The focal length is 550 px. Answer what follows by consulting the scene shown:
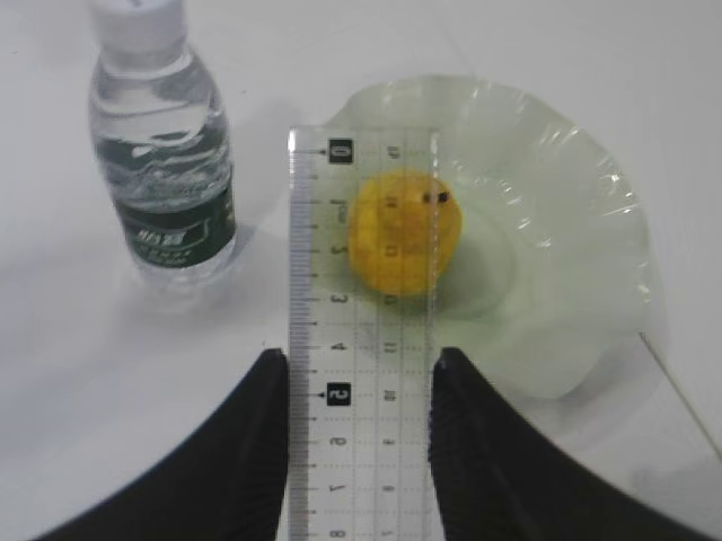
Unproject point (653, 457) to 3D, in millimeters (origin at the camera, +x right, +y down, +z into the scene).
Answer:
(167, 120, 322)

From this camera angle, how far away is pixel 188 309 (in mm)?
326

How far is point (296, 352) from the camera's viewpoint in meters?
0.123

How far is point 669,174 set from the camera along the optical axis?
445 millimetres

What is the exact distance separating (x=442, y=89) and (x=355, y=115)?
0.066 metres

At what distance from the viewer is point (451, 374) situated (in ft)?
0.335

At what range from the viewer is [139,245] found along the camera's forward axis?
0.949 feet

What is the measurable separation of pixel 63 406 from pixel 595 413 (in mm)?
296

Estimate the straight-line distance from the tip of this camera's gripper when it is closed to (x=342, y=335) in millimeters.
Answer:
7

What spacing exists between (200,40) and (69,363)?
272mm

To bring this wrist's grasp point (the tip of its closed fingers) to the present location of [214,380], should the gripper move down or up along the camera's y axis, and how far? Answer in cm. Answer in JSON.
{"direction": "down", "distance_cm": 4.7}

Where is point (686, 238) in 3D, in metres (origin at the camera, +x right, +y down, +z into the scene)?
(0.239, -0.008, 0.413)

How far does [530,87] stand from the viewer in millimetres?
475

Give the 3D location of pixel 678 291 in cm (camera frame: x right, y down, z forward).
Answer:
(21.8, 2.9, 38.7)

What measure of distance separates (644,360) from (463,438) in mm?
315

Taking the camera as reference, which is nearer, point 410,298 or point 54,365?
point 410,298

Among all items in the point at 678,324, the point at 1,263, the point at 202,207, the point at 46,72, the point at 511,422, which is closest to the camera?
the point at 511,422

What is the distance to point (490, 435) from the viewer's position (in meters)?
0.083

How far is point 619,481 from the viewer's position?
0.312 m

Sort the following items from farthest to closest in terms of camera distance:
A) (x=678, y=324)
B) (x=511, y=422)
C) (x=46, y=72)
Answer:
(x=46, y=72)
(x=678, y=324)
(x=511, y=422)

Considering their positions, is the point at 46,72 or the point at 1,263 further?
the point at 46,72

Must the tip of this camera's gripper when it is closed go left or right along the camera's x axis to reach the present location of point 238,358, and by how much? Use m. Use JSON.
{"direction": "left", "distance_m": 0.070}

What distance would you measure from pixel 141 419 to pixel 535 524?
27.2 centimetres

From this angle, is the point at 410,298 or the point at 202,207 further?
the point at 202,207

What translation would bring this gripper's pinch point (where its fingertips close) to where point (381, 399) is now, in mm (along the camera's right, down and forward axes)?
(5, 8, 3)

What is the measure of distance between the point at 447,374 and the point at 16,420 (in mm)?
269

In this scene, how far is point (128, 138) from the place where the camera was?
22.7cm
